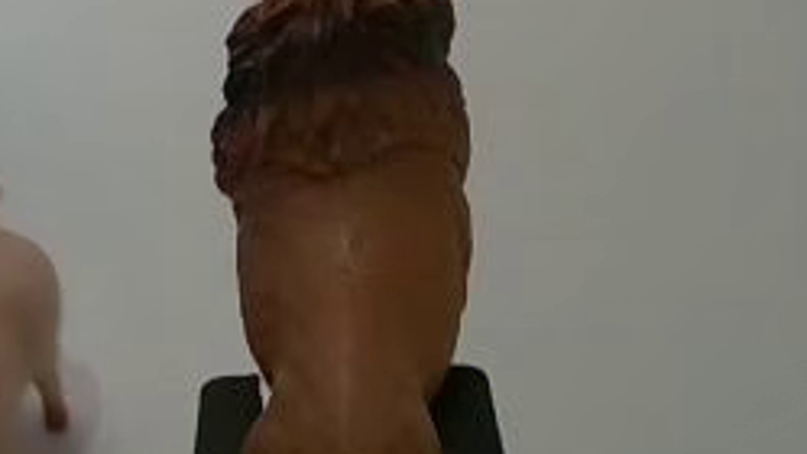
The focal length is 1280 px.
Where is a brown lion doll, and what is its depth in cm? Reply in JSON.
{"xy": [338, 134], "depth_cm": 15.3}
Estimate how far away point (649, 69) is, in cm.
33.3
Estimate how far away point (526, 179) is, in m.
0.301
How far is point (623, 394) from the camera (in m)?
0.255
